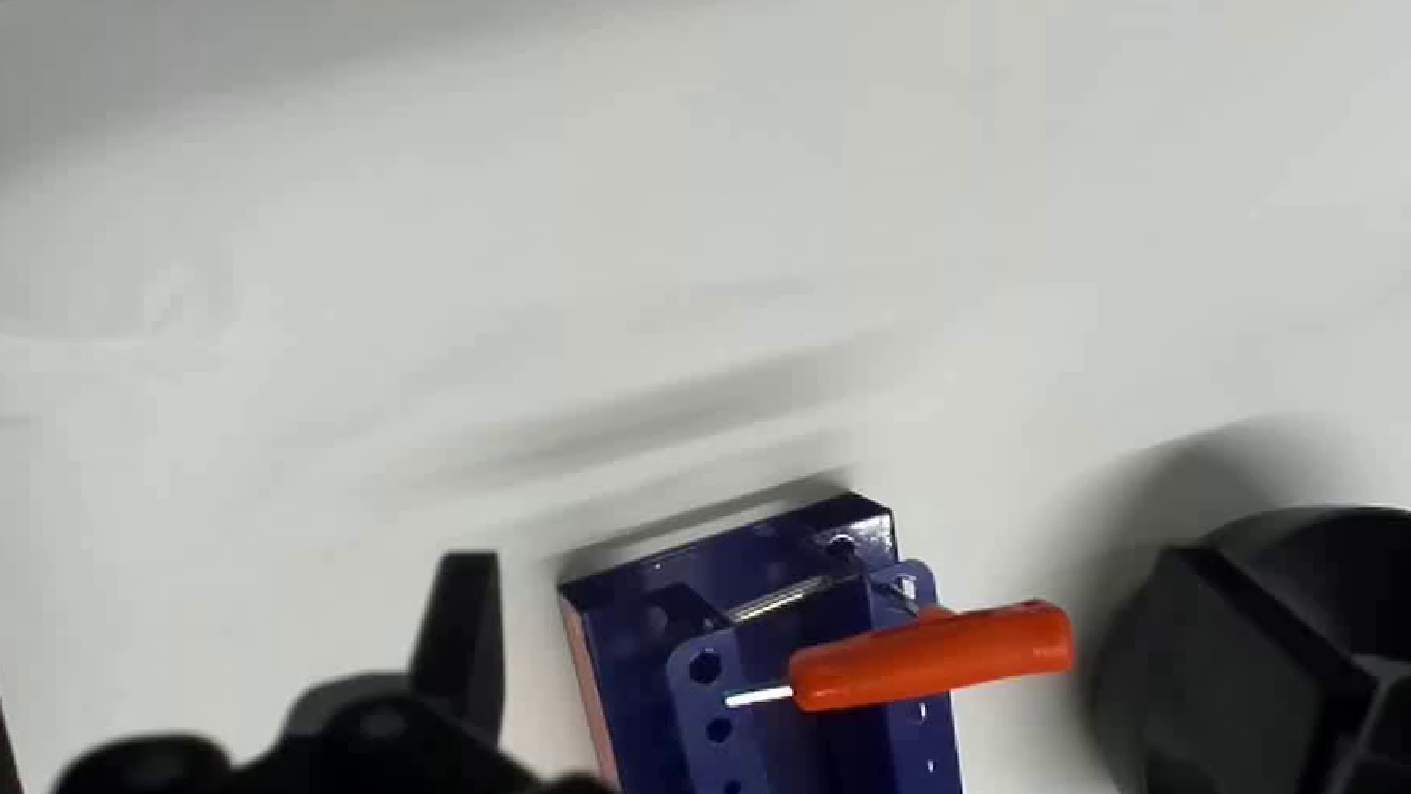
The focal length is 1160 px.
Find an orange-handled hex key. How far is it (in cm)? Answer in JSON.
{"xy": [903, 662], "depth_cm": 37.6}
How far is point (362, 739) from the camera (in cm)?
10.8
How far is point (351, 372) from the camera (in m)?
0.37
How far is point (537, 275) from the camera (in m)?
0.38
